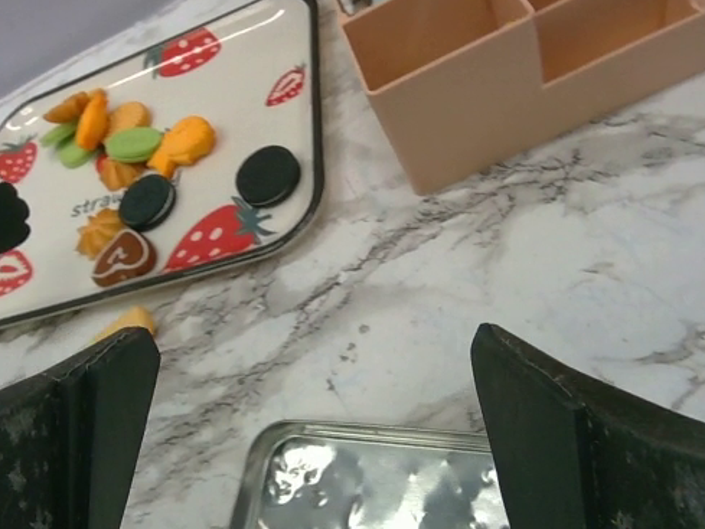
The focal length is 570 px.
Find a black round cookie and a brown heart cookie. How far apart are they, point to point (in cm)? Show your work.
Black round cookie: pixel (270, 173), depth: about 37.9 cm
Brown heart cookie: pixel (129, 257), depth: about 39.7 cm
Offset in the image plane: about 11.6 cm
Depth offset = 39.7 - 37.9 = 1.8 cm
Total distance = sqrt(offset in the image plane^2 + depth offset^2) = sqrt(11.6^2 + 1.8^2) = 11.7 cm
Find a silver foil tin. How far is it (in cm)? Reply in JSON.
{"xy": [356, 516], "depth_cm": 26.4}
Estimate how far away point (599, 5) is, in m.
0.287
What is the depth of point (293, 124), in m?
0.410
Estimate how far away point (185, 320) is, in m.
0.367
